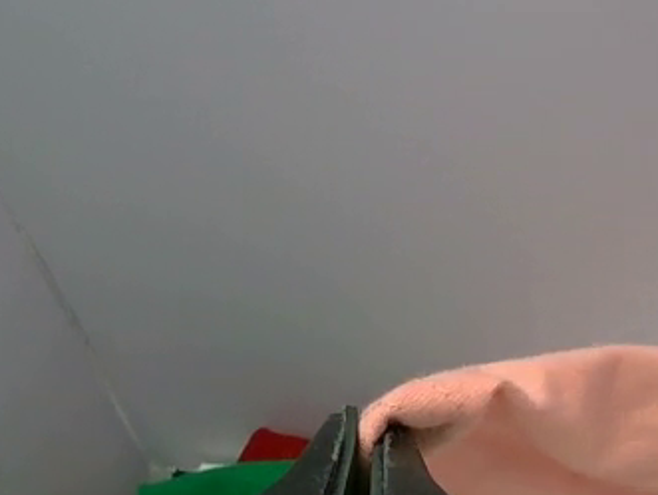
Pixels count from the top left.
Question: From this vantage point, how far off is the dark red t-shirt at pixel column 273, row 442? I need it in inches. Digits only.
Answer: 22.6

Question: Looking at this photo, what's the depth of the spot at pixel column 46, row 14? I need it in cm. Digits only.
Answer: 41.8

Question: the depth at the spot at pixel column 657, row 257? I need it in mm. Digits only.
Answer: 403

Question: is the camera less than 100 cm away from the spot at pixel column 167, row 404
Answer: yes

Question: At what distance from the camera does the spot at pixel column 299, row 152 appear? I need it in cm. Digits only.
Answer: 42.6

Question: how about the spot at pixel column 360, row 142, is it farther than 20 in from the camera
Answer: no

